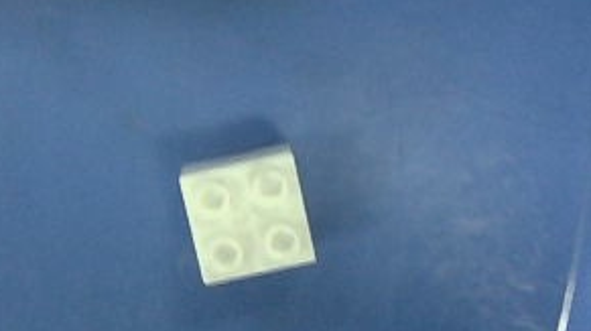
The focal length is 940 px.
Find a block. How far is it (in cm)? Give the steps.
Pixel: (242, 200)
Opposite edges: (234, 157), (259, 272)
Size in pixels = √((259 − 234)² + (272 − 157)²) = 118 px
Physical size ≈ 3.2 cm
Depth = focal length × physical size ÷ size in pixels = 940 × 3.2 ÷ 118 = 25.5 cm
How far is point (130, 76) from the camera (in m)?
0.272
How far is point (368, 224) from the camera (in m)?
0.278
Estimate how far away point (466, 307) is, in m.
0.281
